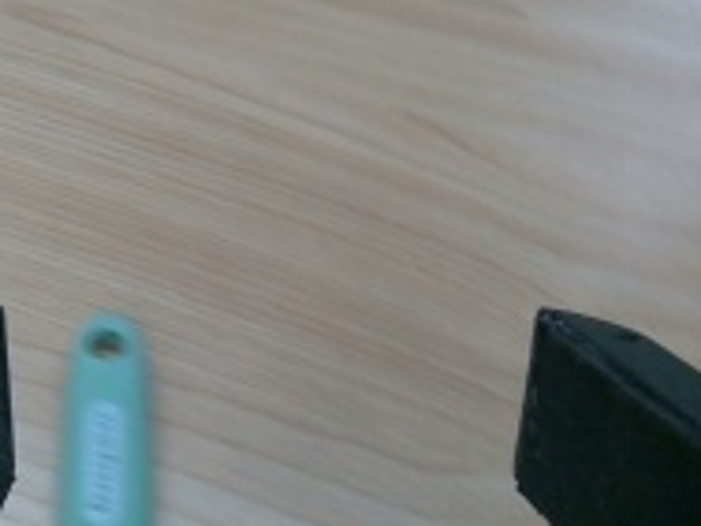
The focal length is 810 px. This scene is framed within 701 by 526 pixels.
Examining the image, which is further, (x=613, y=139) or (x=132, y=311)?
(x=613, y=139)

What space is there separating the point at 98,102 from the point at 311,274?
75mm

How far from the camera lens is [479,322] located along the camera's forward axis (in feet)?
0.631

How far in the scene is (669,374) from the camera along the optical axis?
0.087m

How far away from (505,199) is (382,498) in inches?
3.48

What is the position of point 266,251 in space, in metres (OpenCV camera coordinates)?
(-0.020, -0.003, 0.191)

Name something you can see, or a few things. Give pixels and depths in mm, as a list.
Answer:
- slim mint-green handle (102, 516): 140 mm

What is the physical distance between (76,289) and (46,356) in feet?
0.059

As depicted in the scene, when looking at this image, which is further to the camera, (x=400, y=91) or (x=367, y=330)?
(x=400, y=91)

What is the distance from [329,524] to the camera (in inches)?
6.17

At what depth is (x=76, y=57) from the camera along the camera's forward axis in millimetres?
217

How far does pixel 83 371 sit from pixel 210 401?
0.089 ft

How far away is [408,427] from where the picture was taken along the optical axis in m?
0.173

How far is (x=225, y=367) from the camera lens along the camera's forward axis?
0.172 meters

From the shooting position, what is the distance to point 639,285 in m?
0.208

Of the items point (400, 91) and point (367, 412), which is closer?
point (367, 412)

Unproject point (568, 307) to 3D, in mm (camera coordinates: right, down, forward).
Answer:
(49, 11, 200)

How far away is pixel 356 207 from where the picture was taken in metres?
0.205
